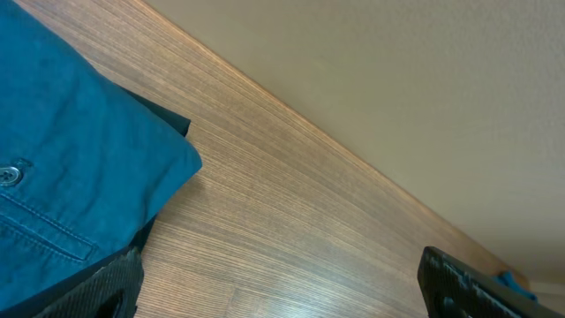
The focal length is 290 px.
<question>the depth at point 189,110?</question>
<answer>37.0cm.</answer>
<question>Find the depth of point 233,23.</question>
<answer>36.4cm.</answer>
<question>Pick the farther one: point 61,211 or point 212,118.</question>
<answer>Point 212,118.</answer>
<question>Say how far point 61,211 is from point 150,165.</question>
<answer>6.9cm.</answer>
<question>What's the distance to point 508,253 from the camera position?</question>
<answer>72.8cm.</answer>
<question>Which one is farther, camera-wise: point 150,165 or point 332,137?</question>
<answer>Point 332,137.</answer>
